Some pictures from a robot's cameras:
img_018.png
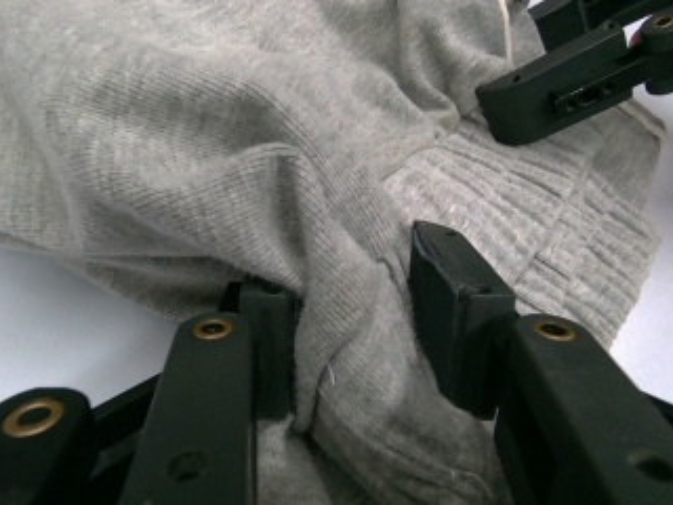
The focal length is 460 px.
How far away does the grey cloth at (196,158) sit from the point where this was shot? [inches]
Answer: 3 in, roughly.
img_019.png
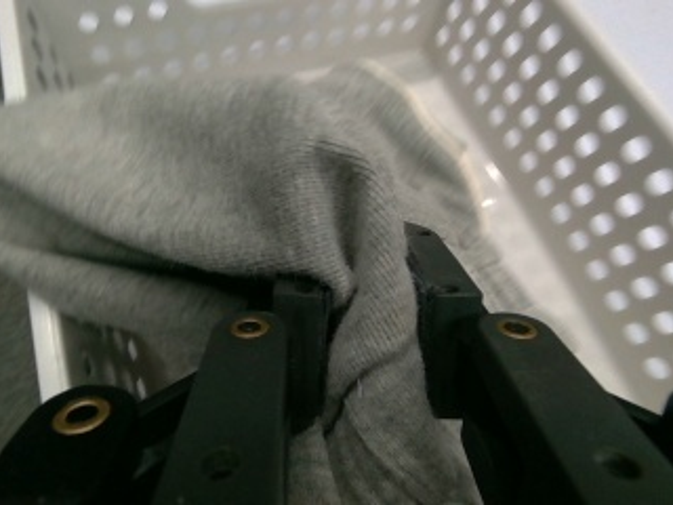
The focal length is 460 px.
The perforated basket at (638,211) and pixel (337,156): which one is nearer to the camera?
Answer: The closer one is pixel (337,156).
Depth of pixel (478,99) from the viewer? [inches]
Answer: About 10 in.
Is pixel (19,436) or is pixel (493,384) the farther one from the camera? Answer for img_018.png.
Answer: Pixel (493,384) is farther.
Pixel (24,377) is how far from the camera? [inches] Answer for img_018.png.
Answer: Maybe 4 in.
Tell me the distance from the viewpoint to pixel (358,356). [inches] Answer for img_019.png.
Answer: Around 3 in.
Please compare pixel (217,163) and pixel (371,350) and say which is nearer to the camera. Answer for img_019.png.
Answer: Pixel (371,350), by the look of it.
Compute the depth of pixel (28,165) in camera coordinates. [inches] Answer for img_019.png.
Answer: The camera is 4 in from pixel (28,165).
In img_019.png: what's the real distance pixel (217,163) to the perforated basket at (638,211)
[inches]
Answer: approx 7 in
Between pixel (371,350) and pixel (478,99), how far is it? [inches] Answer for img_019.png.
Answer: About 8 in apart.
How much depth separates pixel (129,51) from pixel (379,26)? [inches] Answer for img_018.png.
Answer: by 2 in
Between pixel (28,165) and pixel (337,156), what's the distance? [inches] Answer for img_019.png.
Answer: About 3 in apart.
